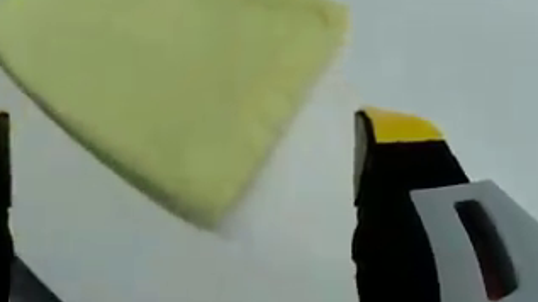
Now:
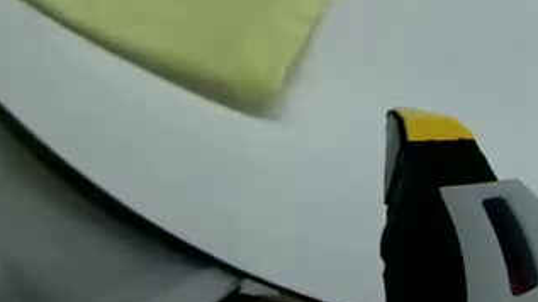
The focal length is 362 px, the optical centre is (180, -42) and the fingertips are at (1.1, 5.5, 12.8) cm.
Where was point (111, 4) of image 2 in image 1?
[63, 64]
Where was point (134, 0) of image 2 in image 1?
[86, 66]
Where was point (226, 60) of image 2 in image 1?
[177, 159]
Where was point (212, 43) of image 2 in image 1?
[164, 134]
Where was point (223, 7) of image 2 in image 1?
[179, 92]
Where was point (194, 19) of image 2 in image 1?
[146, 102]
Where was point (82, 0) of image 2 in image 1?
[34, 55]
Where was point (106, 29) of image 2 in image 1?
[53, 95]
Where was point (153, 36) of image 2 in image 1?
[100, 115]
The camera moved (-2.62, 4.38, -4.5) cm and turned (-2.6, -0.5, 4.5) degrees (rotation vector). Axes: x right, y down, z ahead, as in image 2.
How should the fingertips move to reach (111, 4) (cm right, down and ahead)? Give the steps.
Same point in image 1: (63, 64)
Lens distortion: too large to triangulate
Estimated depth ≈ 34.2 cm
Right of the camera ≈ -6.7 cm
Down from the camera ≈ 4.4 cm
Offset = (right, down, depth) − fingertips = (-6.7, 4.4, 34.2) − (1.1, 5.5, 12.8) = (-7.8, -1.1, 21.4) cm
Is that point where the fingertips would close? no
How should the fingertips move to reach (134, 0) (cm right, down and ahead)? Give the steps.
Same point in image 1: (86, 66)
Lens distortion: too large to triangulate
Estimated depth ≈ 33.8 cm
Right of the camera = (x − centre x) × depth / focal length = (134 − 180) × 33.8 / 362 = -4.3 cm
Down from the camera = (y − centre y) × depth / focal length = (0 − (-42)) × 33.8 / 362 = 3.9 cm
Offset = (right, down, depth) − fingertips = (-4.3, 3.9, 33.8) − (1.1, 5.5, 12.8) = (-5.4, -1.6, 21.0) cm
Is that point where the fingertips would close? no
